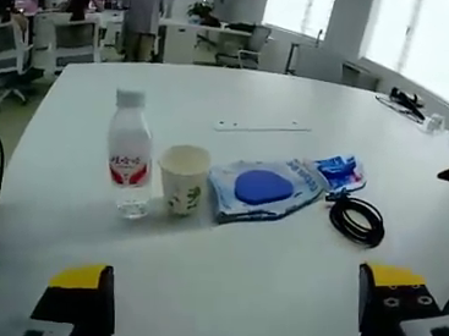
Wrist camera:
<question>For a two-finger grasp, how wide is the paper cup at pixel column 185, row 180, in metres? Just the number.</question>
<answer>0.057</answer>
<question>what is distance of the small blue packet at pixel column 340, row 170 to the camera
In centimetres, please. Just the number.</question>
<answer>51.2</answer>
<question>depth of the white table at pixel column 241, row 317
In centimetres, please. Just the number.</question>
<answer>24.0</answer>
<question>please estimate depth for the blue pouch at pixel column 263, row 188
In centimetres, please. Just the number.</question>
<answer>42.3</answer>
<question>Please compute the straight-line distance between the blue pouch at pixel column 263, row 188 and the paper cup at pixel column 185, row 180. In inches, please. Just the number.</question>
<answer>6.3</answer>
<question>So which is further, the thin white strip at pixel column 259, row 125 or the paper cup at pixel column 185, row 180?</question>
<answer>thin white strip</answer>
